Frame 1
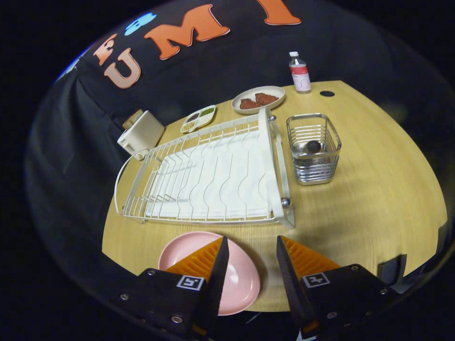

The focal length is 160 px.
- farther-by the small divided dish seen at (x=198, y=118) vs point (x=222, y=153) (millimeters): 194
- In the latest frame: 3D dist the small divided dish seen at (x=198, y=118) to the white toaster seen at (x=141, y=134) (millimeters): 246
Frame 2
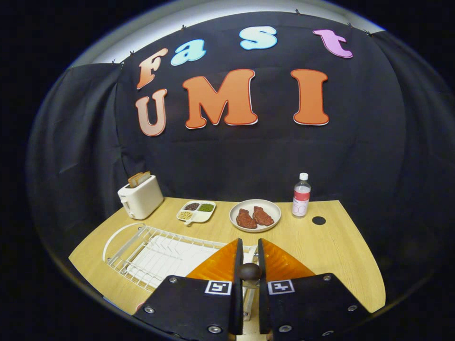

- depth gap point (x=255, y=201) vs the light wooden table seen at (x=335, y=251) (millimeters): 318
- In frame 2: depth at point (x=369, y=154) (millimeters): 466
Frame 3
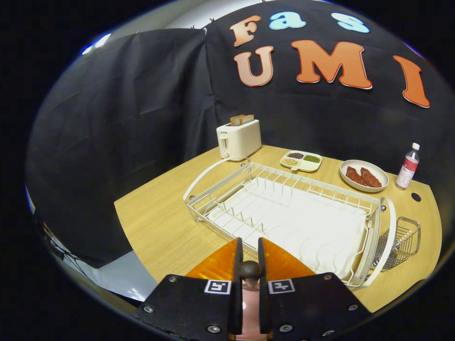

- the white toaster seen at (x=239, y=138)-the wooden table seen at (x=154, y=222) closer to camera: wooden table
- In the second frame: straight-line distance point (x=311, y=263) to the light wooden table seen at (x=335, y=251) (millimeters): 91
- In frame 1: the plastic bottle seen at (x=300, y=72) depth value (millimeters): 352
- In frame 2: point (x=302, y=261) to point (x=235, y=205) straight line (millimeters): 353
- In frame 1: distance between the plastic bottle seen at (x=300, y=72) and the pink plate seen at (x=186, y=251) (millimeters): 617
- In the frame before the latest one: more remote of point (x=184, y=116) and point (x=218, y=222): point (x=184, y=116)
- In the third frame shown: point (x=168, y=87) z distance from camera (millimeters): 812
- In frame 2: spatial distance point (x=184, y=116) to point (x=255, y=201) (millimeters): 568
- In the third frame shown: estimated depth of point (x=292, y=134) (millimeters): 740
